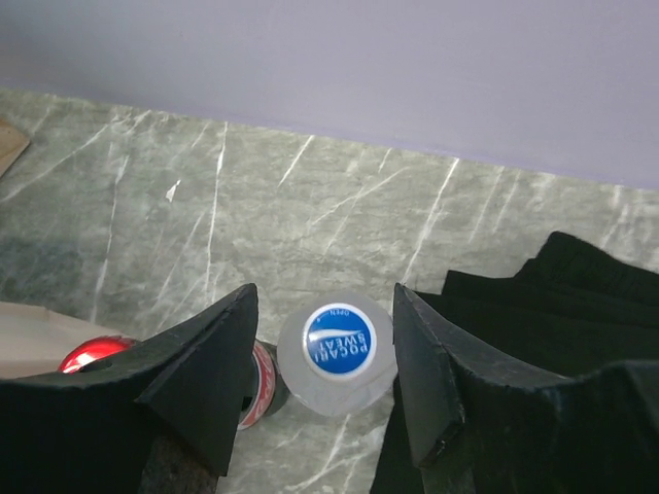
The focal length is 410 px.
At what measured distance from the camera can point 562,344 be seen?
1.041 ft

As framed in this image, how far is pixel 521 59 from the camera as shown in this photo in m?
0.289

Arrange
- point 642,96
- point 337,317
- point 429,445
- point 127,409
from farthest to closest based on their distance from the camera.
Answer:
point 642,96
point 337,317
point 429,445
point 127,409

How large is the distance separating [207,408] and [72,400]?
51 mm

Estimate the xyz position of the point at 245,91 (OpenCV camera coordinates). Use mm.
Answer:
(-87, -146, 382)

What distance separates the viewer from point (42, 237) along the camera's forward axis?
0.386m

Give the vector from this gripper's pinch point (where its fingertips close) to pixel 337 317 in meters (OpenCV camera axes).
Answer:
(0.005, 0.009, 0.006)

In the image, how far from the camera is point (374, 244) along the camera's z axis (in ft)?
1.257

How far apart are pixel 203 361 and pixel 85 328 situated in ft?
1.075

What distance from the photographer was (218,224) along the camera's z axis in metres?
0.389

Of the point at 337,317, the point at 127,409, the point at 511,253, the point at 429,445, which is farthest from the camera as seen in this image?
the point at 511,253

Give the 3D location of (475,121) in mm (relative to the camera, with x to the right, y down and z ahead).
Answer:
(122, -110, 360)

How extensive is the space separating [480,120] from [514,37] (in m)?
0.089

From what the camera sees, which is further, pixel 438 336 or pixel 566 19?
pixel 566 19

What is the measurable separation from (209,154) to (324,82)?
0.471 feet

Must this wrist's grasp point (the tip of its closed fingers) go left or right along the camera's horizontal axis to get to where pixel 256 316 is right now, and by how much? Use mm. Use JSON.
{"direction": "left", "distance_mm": 25}

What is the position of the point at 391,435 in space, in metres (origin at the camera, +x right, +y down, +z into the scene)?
(0.043, 0.150, 0.317)

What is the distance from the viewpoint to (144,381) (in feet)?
0.224

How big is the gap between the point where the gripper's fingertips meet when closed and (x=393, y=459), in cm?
22.1

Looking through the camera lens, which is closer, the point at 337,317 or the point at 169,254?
the point at 337,317

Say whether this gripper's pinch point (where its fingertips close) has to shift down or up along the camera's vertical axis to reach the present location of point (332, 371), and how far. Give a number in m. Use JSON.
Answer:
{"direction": "down", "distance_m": 0.028}

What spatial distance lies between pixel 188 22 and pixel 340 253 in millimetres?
229

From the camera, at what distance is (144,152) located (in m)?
0.414

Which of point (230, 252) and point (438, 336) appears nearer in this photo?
point (438, 336)

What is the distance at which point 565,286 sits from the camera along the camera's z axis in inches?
12.87

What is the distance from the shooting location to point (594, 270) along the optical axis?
32.9 cm

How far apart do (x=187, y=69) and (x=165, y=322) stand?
0.230 m
